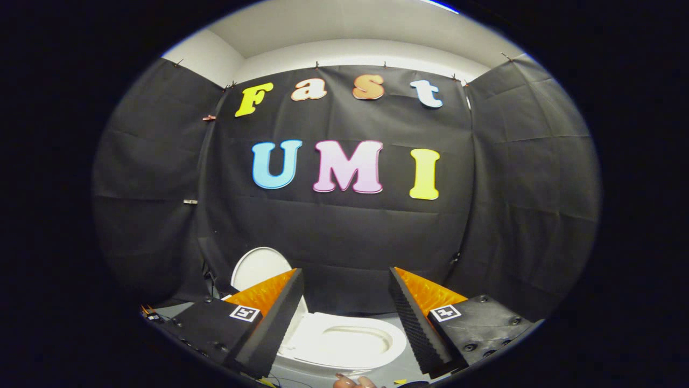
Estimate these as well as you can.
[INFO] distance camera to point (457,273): 83.1 centimeters
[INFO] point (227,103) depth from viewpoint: 97.1 centimeters
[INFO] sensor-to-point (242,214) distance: 93.8 centimeters
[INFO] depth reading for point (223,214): 95.2 centimeters
